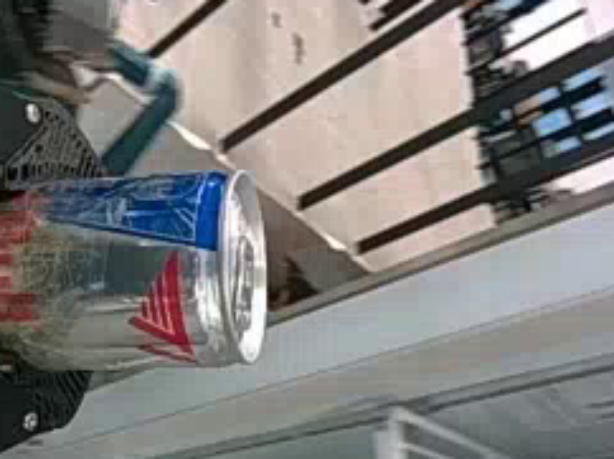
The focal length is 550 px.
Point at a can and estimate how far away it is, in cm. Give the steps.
Position in the image: (90, 275)
Opposite edges: (37, 188), (42, 368)
Size in pixels = √((42 - 37)² + (368 - 188)²) = 180 px
True size ≈ 4.6 cm
Depth = focal length × true size / size in pixels = 550 × 4.6 / 180 = 14.1 cm
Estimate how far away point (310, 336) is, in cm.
32.5
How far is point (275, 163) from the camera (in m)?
1.444
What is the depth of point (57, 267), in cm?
13.2
